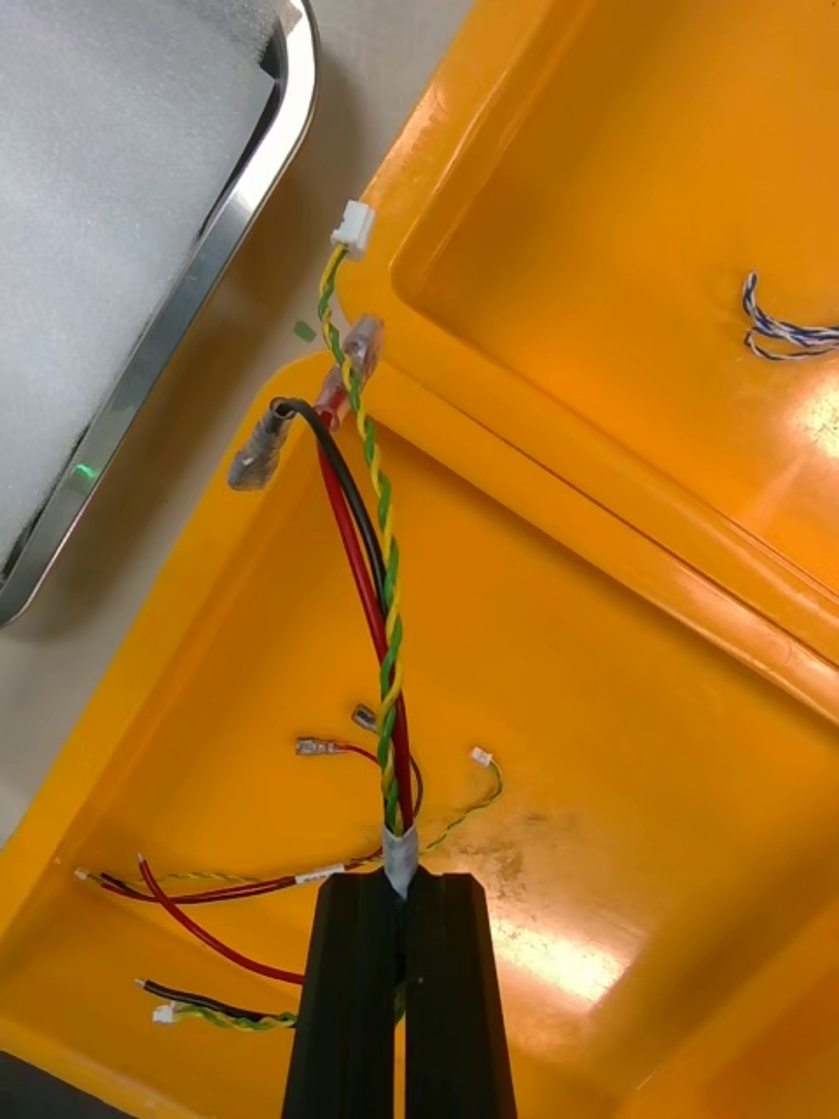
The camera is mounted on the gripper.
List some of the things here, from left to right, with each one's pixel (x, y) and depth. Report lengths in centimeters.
1. white foam sheet: [124, 123]; 22.8 cm
2. silver metal tray: [291, 58]; 19.9 cm
3. yellow plastic tray: [577, 207]; 23.5 cm
4. yellow plastic tray: [656, 861]; 30.8 cm
5. blue white twisted wire: [810, 341]; 24.2 cm

